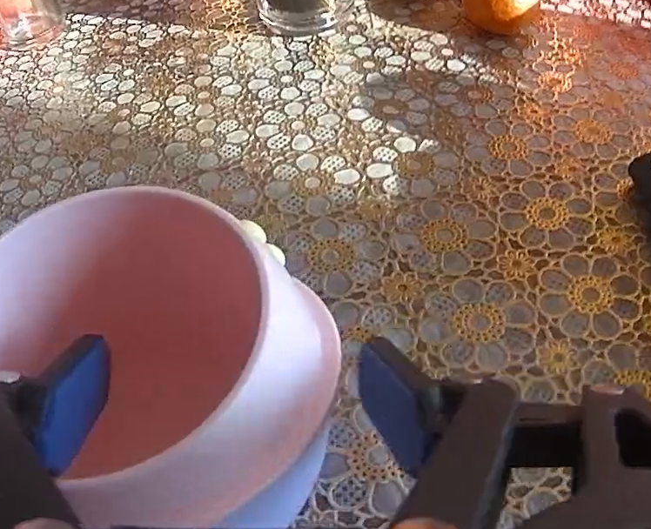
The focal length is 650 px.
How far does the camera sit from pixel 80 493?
0.334ft

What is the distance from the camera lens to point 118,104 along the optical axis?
36.2 centimetres

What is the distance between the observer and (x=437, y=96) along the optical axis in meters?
0.338

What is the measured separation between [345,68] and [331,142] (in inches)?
2.65

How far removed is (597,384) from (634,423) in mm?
146

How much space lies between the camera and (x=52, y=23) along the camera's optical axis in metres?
0.448

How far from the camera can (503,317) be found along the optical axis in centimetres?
24.3

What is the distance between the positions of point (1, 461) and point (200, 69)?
1.128ft

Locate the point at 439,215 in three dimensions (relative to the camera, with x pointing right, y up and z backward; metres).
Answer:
(0.050, 0.021, -0.281)

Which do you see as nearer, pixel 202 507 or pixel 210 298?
pixel 202 507

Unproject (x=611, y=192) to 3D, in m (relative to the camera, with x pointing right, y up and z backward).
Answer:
(0.133, 0.030, -0.279)

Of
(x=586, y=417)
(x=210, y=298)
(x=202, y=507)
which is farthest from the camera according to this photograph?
(x=210, y=298)

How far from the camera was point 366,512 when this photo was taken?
0.652ft

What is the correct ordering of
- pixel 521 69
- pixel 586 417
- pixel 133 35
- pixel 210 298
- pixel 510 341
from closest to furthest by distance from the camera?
1. pixel 586 417
2. pixel 210 298
3. pixel 510 341
4. pixel 521 69
5. pixel 133 35

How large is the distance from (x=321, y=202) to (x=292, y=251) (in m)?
0.031

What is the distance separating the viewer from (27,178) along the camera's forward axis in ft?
1.066

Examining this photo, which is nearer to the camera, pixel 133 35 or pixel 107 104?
pixel 107 104

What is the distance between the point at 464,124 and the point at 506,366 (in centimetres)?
14.0

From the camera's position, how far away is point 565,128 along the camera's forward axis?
311mm

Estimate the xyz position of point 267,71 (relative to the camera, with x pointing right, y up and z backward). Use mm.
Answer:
(-33, 113, -368)

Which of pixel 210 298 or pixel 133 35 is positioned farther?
pixel 133 35

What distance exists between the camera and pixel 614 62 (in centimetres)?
34.4

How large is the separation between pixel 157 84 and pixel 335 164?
137 millimetres
